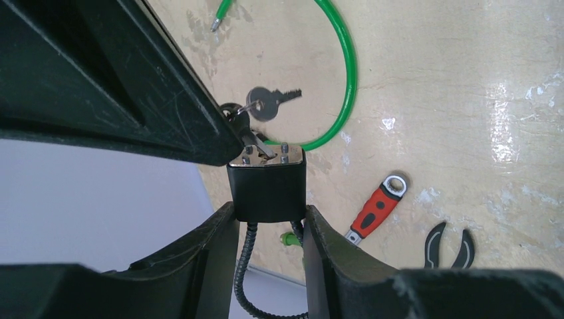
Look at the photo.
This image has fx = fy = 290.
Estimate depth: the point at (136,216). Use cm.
That's 66.9 centimeters.
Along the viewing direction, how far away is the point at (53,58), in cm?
The depth is 8.0 centimeters.
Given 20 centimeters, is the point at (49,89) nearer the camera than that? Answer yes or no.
Yes
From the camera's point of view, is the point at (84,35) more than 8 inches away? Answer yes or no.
No
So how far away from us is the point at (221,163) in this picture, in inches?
Approximately 4.3 inches.
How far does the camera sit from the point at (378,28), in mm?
Estimated at 334 millimeters.
